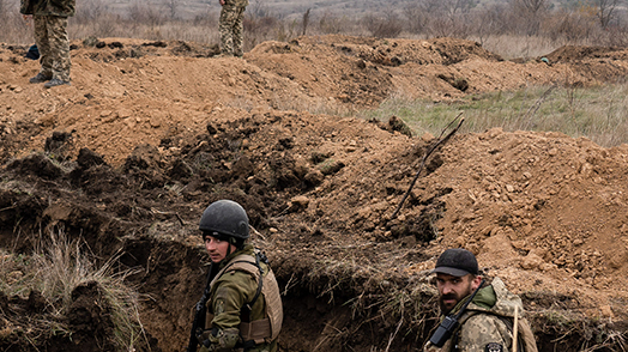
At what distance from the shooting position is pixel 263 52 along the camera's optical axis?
1644cm

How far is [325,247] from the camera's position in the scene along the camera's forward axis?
257 inches

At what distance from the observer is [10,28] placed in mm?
22857

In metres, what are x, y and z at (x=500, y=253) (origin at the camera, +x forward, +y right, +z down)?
(6.21, 1.31, 0.55)

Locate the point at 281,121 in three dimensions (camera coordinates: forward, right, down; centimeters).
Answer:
(904, -35, -57)

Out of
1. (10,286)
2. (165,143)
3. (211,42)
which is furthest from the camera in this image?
(211,42)

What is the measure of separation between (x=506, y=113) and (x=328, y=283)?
602 cm

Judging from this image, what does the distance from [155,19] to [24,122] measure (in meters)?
24.3

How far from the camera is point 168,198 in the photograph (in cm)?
781

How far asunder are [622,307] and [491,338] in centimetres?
160

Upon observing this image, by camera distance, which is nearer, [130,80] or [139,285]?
[139,285]

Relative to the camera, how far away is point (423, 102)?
14.2 m

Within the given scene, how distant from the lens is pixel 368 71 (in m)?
17.6

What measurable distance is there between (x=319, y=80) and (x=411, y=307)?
10610 mm

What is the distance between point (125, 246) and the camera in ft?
22.5

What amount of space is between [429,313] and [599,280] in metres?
1.20

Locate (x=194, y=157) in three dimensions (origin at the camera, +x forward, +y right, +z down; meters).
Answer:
(8.57, -1.20, -0.19)

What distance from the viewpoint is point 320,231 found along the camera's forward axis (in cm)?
694

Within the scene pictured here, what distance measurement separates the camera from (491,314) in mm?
4243

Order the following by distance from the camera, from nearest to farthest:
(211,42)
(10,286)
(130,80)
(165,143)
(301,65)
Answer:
(10,286), (165,143), (130,80), (301,65), (211,42)

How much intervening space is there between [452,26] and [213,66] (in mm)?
18275

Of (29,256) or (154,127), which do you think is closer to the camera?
(29,256)
